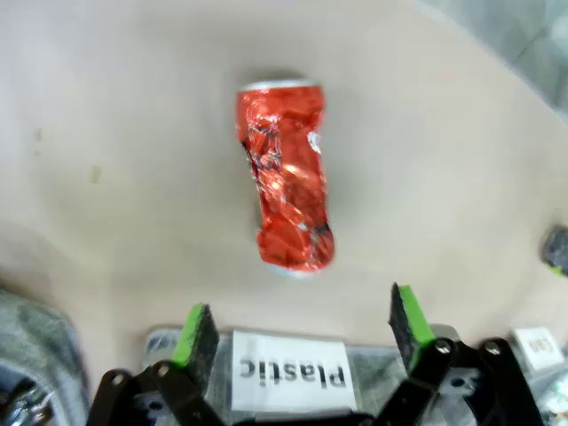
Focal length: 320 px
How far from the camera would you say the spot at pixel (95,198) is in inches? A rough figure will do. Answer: approximately 8 in
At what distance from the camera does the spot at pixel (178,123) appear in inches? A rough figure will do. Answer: approximately 8 in
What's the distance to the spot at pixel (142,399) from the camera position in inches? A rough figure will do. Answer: approximately 3 in
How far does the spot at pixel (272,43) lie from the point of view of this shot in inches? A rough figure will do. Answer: approximately 7 in
